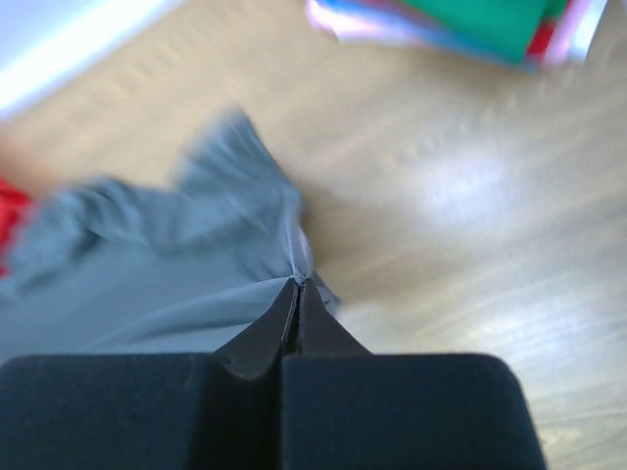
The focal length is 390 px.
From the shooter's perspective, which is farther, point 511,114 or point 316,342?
point 511,114

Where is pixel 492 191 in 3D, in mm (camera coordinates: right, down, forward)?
(162, -42, 351)

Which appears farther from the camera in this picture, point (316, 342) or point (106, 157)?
point (106, 157)

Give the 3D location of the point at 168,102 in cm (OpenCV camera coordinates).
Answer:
(-17.7, -16.1, 45.6)

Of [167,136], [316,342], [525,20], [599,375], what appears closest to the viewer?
[316,342]

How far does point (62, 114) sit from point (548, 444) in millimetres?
670

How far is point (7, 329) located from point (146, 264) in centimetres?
20.2

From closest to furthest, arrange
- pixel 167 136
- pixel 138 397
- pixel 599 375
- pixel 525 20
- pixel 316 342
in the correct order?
1. pixel 138 397
2. pixel 316 342
3. pixel 525 20
4. pixel 599 375
5. pixel 167 136

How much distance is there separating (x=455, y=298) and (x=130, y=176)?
1.314 feet

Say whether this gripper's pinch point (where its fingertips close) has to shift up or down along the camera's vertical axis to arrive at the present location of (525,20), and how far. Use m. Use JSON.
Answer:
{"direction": "up", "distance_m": 0.165}

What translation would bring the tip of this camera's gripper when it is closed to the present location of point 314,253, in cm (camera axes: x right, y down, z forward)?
(0.5, -0.3, 25.5)

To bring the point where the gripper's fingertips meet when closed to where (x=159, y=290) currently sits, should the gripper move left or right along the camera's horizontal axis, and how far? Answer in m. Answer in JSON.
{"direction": "left", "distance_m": 0.162}

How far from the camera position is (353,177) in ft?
1.279

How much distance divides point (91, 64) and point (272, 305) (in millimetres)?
528

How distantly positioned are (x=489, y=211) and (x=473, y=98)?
10.6cm

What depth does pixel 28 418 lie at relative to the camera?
3.1 centimetres

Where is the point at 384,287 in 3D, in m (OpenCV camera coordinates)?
(0.068, 0.050, 0.382)

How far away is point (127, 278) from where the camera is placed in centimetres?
42.7

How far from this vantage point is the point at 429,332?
37.0 centimetres

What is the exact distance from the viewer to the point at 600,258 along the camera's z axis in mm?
326

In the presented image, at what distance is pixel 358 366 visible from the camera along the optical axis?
0.034 meters

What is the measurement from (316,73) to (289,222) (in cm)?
16.1

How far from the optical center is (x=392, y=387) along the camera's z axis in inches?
1.28

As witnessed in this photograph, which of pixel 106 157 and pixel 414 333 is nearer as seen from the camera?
pixel 414 333

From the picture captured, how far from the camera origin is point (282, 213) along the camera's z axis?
37.8cm

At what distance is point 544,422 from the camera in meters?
0.340

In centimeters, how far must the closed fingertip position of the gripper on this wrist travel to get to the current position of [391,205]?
24.9
